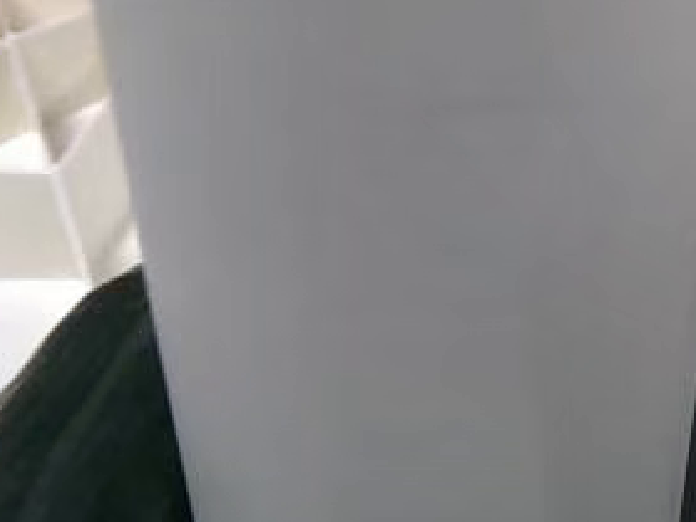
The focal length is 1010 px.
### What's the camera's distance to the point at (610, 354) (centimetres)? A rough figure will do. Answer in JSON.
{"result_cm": 6}

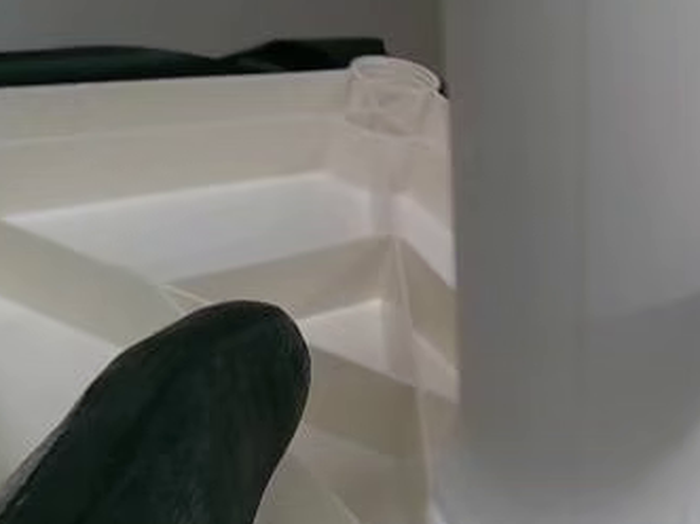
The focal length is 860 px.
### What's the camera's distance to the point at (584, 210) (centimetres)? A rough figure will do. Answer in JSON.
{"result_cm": 8}

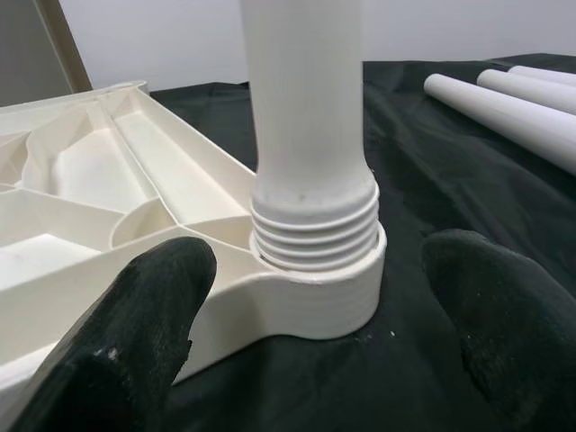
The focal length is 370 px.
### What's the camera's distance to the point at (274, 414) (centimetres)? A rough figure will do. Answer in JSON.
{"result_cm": 11}

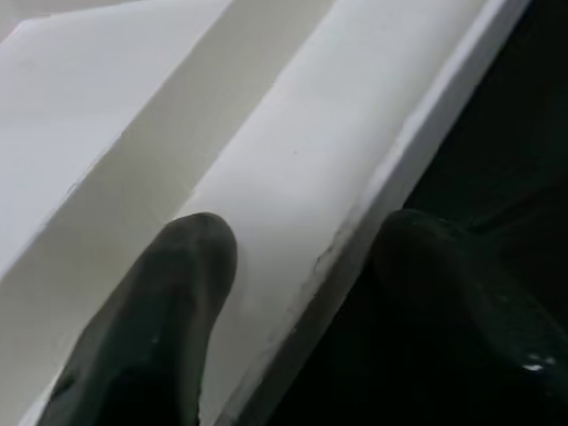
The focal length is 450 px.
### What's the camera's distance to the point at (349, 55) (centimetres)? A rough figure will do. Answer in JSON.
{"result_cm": 14}

